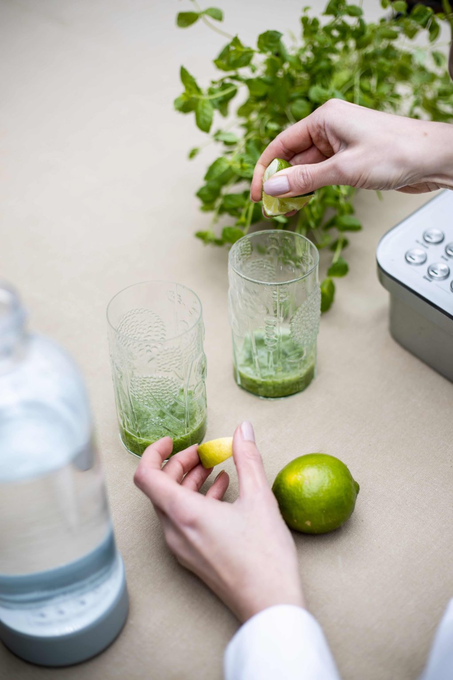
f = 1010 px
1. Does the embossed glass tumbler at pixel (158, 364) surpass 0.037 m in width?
yes
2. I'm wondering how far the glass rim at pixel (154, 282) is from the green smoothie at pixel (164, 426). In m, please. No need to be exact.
0.11 m
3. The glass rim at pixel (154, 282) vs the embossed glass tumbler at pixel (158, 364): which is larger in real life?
the embossed glass tumbler
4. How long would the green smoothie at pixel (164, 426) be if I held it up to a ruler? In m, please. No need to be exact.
0.07 m
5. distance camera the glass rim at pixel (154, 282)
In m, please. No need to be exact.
0.78 m
